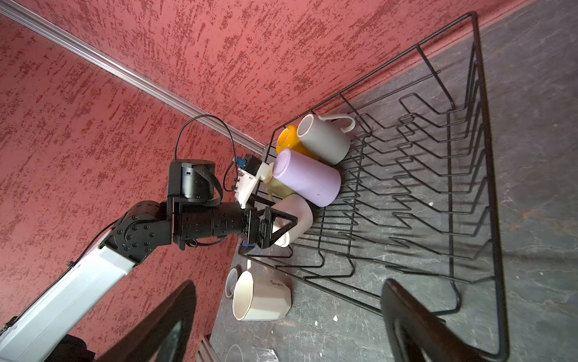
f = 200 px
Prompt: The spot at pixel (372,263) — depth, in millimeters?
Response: 342 mm.

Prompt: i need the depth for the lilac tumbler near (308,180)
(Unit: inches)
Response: 15.4 in.

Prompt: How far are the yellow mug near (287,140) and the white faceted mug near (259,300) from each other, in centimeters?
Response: 32.4 cm.

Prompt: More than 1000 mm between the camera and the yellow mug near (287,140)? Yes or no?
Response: No.

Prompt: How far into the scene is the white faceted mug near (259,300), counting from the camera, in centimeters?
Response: 39.7 cm.

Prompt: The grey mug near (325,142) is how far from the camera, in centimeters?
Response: 42.2 cm.

